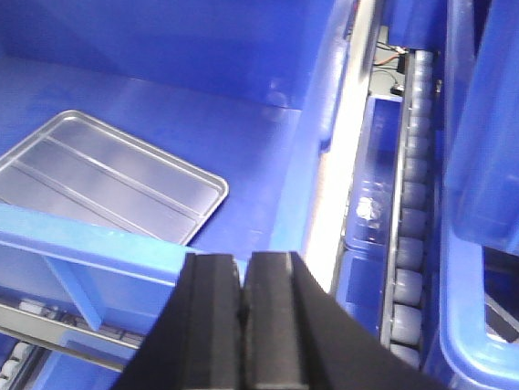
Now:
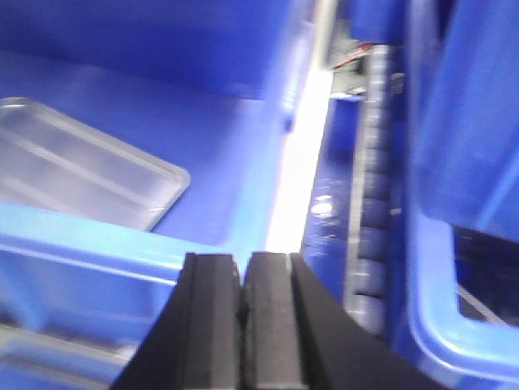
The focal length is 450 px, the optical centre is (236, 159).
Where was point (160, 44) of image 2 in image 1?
[202, 57]
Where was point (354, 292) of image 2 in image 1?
[391, 301]
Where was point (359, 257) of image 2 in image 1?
[397, 266]
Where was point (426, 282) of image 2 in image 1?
[455, 302]
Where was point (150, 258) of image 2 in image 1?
hidden
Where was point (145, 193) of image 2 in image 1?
[187, 201]
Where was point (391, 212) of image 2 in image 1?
[430, 223]
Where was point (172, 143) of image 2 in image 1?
[213, 153]
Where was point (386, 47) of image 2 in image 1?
[425, 54]
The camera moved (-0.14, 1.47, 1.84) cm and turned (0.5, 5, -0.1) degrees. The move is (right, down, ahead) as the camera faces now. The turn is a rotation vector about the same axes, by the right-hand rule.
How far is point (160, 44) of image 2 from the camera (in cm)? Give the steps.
Match in image 1: (202, 57)
Lens distortion: small
Corrected for the turn = (202, 57) rotated by (-0.5, -5, 0.1) degrees = (162, 60)
Shift in y = 60 − 44 = 16 px
Pixels from centre = 60 − 159 = -99 px
Depth = (focal length × move down − pixels from centre × move ahead) / shift = (450 × 1.47 − (-99) × 1.84) / 16 = (661.5 − (-182.16)) / 16 = 843.66 / 16 = 52.7 cm
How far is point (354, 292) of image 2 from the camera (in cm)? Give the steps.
Match in image 1: (391, 301)
Lens distortion: small
Corrected for the turn = (391, 301) rotated by (-0.5, -5, 0.1) degrees = (348, 302)
Shift in y = 302 − 292 = 10 px
Pixels from centre = 302 − 159 = 143 px
Depth = (focal length × move down − pixels from centre × move ahead) / shift = (450 × 1.47 − 143 × 1.84) / 10 = (661.5 − 263.12) / 10 = 398.38 / 10 = 39.8 cm
